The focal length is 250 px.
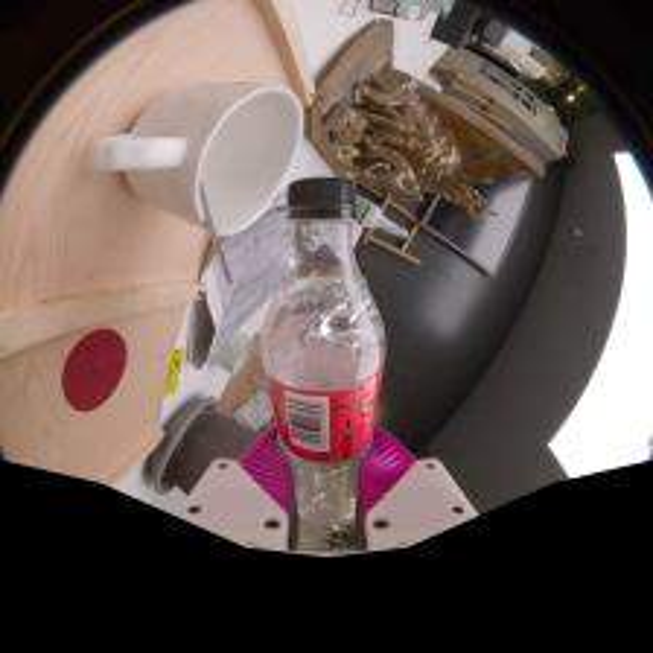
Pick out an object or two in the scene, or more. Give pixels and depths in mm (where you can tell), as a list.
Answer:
- white mug (223, 153): 132 mm
- pale wooden tabletop (88, 263)

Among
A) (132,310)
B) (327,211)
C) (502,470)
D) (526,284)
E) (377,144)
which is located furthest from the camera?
(526,284)

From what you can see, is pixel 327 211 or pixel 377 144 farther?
pixel 377 144

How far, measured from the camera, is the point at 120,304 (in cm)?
14.6

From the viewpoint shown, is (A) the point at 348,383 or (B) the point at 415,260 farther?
(B) the point at 415,260

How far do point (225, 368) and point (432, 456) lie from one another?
290.7 centimetres

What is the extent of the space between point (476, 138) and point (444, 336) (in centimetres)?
226.8

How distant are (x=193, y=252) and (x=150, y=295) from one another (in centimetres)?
8.0

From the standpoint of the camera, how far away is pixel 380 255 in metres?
2.209

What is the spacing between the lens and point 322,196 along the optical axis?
7.8cm

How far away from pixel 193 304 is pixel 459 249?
230.2 centimetres

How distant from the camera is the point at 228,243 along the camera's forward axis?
0.297 metres

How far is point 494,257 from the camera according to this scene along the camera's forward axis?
200.2 centimetres

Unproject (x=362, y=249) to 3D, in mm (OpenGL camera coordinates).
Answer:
(313, 682, -2211)

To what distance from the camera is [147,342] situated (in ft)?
0.745

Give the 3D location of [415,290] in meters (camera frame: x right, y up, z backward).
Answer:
(0.812, 0.326, -2.264)

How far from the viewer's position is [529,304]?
6.861 ft

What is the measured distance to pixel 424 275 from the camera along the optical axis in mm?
2217
